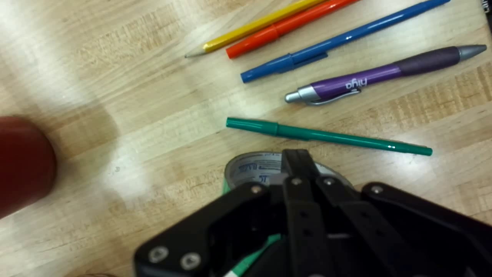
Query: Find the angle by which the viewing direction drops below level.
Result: 80°
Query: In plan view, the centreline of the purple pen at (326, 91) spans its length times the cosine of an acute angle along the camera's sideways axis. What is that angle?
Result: 15°
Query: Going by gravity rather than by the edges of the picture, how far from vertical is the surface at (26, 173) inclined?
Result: 3°
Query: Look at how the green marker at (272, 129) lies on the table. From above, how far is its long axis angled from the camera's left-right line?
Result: 9°
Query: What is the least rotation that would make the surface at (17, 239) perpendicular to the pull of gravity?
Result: 0°
